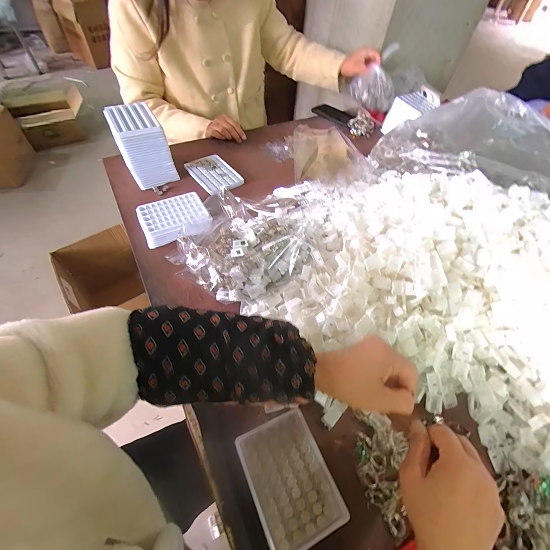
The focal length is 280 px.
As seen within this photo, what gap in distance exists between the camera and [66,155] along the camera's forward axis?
1930 millimetres

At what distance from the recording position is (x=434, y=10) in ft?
2.929

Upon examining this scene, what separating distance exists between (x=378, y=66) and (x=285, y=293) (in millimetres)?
797

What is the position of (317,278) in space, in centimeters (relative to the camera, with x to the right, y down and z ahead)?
(6.9, 0.6, 45.4)

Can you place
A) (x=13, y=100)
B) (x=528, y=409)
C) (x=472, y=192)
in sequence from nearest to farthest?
1. (x=528, y=409)
2. (x=472, y=192)
3. (x=13, y=100)

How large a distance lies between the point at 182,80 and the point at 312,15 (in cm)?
66.0

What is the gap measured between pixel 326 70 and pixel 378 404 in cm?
106.8

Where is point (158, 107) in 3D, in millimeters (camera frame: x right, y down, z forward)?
(-341, -491, 827)

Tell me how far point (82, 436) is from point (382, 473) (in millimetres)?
345

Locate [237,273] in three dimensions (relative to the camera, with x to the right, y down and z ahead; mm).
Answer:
(-60, -3, 448)

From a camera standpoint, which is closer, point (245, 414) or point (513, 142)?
point (245, 414)

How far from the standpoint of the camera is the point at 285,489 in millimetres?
337

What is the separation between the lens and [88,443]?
0.222m

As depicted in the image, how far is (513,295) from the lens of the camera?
1.330ft

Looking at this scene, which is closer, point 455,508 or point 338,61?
point 455,508

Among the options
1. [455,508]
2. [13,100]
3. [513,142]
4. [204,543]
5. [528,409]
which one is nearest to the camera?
[455,508]

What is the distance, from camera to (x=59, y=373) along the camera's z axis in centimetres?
22.0

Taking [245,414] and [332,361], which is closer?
[332,361]

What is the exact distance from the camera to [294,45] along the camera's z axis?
957 millimetres

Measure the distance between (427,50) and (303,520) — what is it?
1380mm

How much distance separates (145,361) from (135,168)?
0.503 meters

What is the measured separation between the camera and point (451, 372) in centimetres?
42.1

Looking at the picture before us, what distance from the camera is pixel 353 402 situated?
287 mm
